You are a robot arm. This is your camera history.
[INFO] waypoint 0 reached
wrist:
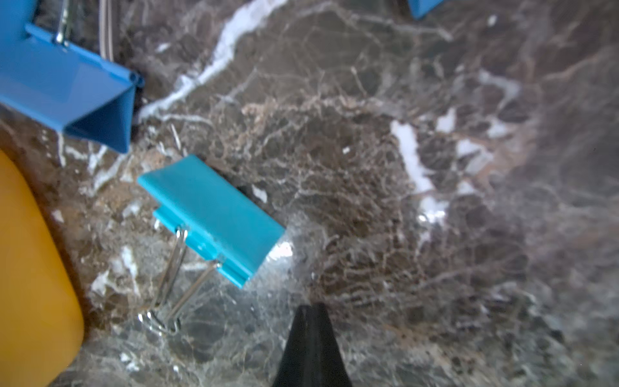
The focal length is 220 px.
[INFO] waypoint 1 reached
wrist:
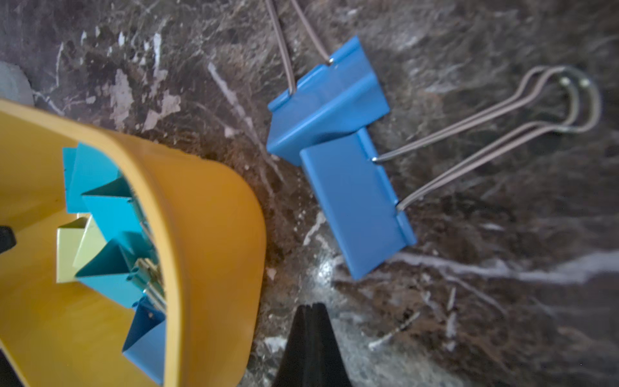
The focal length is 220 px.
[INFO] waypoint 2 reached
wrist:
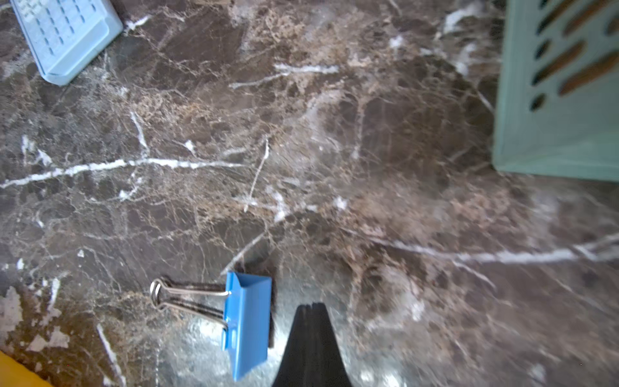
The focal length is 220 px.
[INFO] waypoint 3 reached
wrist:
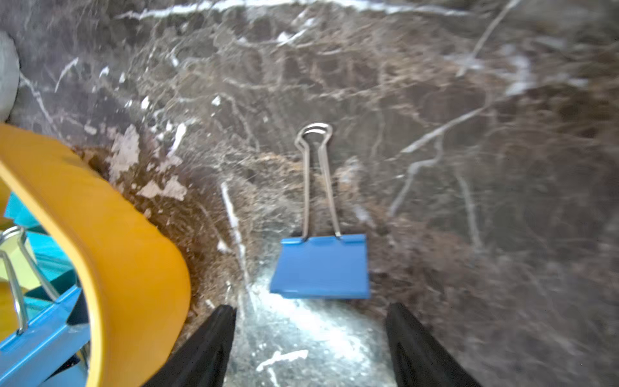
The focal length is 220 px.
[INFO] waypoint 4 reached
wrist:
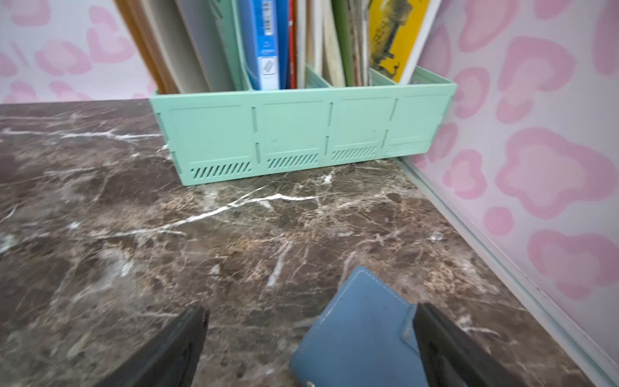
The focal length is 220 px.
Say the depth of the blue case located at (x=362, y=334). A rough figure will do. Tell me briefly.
Roughly 13 centimetres from the viewpoint.
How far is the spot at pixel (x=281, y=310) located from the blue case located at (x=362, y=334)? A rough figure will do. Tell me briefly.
6 centimetres or so.
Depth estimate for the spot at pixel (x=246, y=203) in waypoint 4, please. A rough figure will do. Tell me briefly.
Around 22 centimetres.
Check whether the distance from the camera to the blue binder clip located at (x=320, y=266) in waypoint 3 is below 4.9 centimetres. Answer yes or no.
No.
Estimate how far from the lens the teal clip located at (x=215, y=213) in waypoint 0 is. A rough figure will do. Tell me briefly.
8 centimetres, roughly.
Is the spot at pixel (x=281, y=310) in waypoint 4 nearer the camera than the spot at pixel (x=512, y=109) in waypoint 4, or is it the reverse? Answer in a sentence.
The spot at pixel (x=281, y=310) in waypoint 4 is closer.
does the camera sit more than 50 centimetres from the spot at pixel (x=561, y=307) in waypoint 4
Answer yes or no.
No.
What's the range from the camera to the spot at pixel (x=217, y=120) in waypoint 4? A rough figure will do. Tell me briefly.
20 centimetres.
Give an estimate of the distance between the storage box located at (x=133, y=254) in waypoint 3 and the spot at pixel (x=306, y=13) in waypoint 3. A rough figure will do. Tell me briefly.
Around 17 centimetres.
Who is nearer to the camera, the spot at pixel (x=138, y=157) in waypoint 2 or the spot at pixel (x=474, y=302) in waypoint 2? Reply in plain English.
The spot at pixel (x=474, y=302) in waypoint 2, by the look of it.
